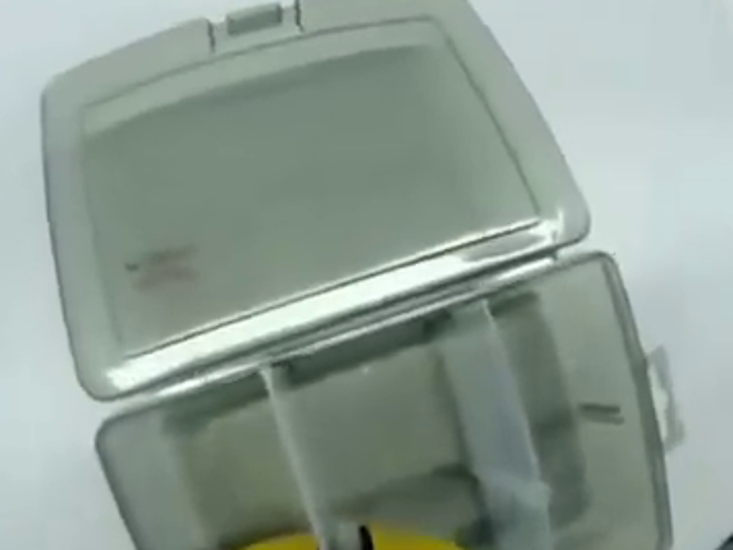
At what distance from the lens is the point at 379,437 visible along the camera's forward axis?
149 mm

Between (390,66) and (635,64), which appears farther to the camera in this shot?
(635,64)

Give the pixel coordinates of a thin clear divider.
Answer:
[291,448]

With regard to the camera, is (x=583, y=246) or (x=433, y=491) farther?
(x=583, y=246)

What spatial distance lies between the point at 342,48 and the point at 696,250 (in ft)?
0.676

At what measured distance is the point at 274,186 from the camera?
14.1 centimetres

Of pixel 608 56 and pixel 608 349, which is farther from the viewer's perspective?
pixel 608 56

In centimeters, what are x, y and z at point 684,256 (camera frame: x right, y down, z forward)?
(17.0, -1.7, 19.0)

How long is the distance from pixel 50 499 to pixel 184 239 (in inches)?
4.73

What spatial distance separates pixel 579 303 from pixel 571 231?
0.162ft

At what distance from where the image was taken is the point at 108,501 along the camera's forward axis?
128mm

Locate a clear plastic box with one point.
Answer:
(610, 460)

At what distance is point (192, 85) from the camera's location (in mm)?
142

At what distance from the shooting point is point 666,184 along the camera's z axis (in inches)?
7.76

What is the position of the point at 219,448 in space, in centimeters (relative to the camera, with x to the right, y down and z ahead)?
(-5.2, 6.0, 14.0)

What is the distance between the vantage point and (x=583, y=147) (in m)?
0.190

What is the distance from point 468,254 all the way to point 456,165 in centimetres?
3.5

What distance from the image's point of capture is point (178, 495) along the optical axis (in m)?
0.133

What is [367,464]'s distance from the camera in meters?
0.146
